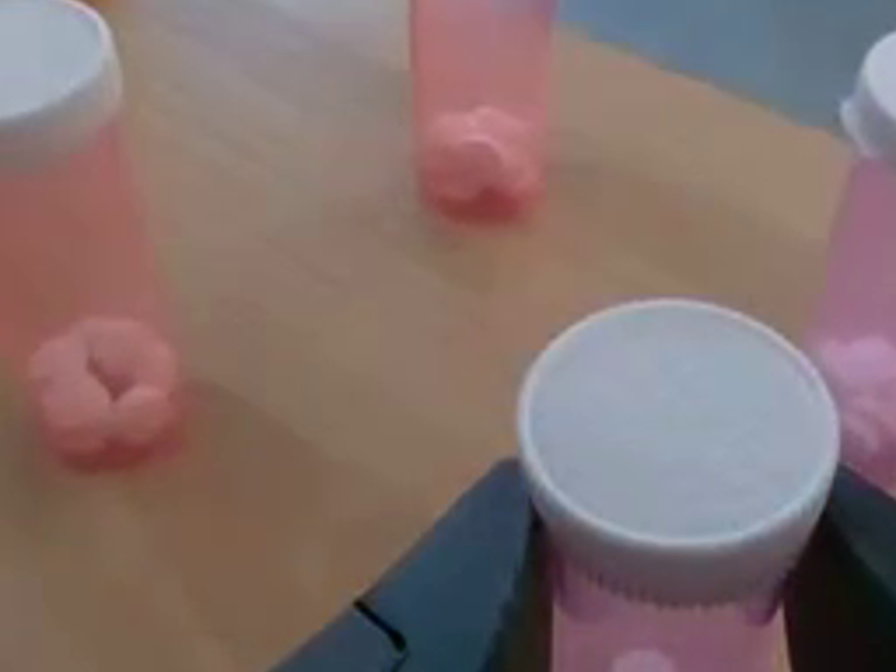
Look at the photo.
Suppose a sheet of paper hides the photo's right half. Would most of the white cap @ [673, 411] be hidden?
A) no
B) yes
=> B)
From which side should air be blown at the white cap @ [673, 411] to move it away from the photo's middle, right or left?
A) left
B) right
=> A)
